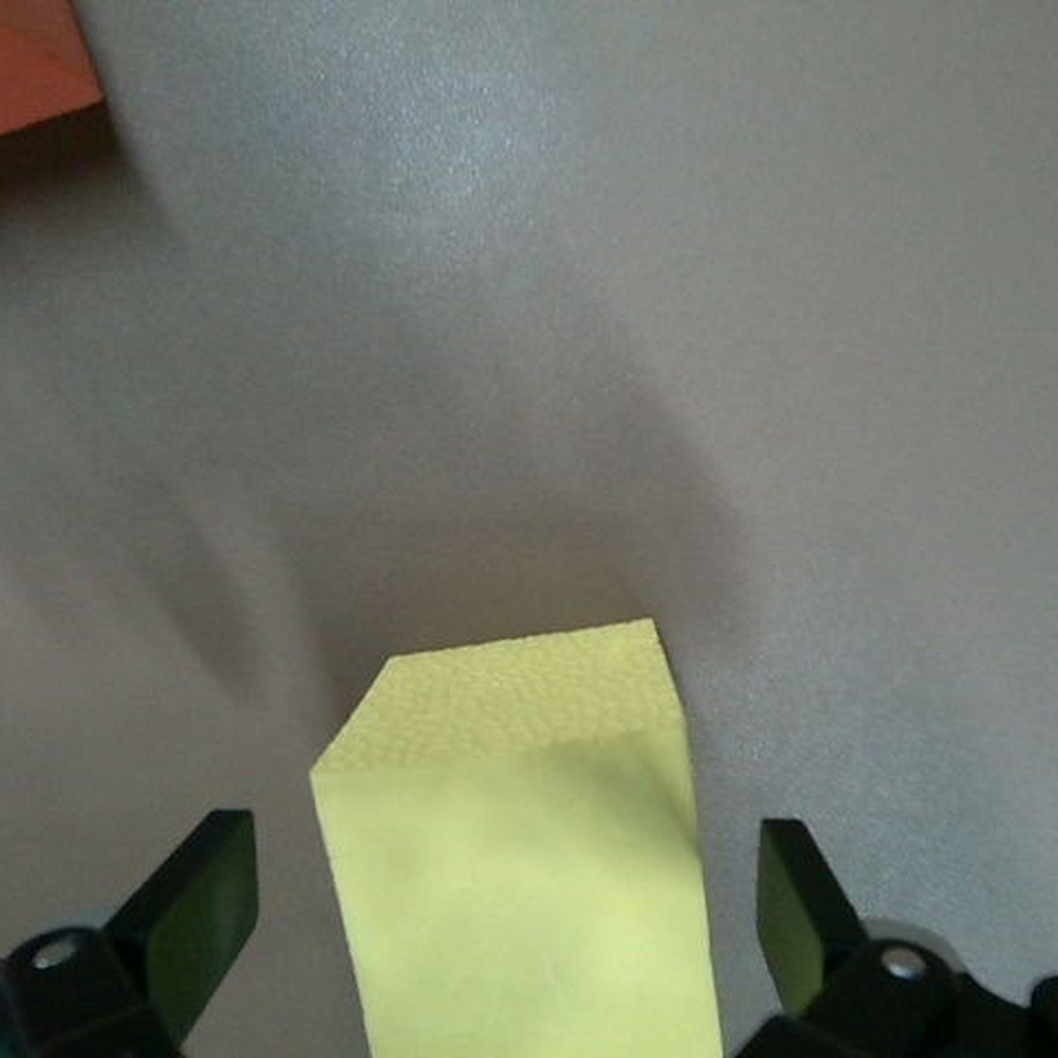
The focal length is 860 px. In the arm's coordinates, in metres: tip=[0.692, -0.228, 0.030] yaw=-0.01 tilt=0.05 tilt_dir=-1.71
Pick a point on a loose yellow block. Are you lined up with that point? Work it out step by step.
Loose yellow block: at (512, 849)
Going straight down, the gripper lands at: (508, 861)
Gap right in the picture ~ 0.003 m
Gap up in the picture ~ 0.018 m
Picture right, in the arm's axes = (cos(yaw), sin(yaw)) = (cos(-0.01), sin(-0.01)) = (1.000, -0.010)
Picture up, in the arm's axes = (-sin(yaw), cos(yaw)) = (0.010, 1.000)
Move = gap right * picture right + gap up * picture up = 0.003 * (1.000, -0.010) + 0.018 * (0.010, 1.000) = (0.003, 0.018) m
Goal = tip + move = (0.692, -0.228) + (0.003, 0.018) = (0.695, -0.210) m
Distance to move = sqrt(0.003**2 + 0.018**2) = 0.018 m
Lined up (within 0.02 m)? 0.018 < 0.02, so yes
